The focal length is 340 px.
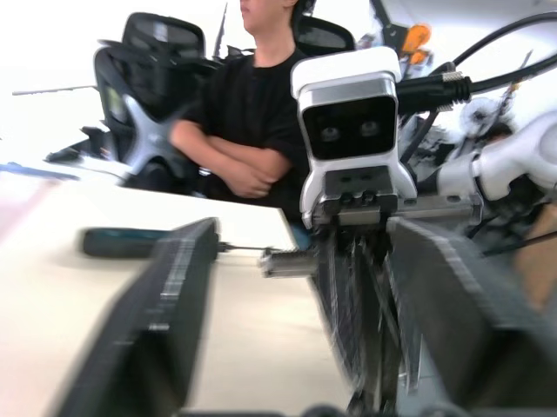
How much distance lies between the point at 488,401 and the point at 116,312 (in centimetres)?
6.8

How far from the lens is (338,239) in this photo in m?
0.168

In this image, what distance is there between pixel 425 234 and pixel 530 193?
26.1 cm

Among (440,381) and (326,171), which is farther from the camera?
(326,171)

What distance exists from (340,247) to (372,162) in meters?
0.050

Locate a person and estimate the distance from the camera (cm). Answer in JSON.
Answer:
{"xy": [253, 130], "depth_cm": 91.7}

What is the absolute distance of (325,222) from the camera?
6.80 inches

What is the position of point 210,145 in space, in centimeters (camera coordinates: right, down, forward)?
(-18.4, -16.6, 93.4)

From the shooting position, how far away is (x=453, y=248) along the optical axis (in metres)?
0.072

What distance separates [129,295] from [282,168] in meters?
0.849

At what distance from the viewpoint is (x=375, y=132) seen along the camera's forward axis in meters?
0.167

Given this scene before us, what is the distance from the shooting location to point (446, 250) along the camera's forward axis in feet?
0.235

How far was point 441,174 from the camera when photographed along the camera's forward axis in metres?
0.353

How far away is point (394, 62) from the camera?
0.156 m

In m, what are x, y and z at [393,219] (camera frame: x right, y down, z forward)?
(0.035, 0.004, 0.103)

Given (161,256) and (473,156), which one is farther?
(473,156)

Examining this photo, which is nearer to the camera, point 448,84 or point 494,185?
point 448,84

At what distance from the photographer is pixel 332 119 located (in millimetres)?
161
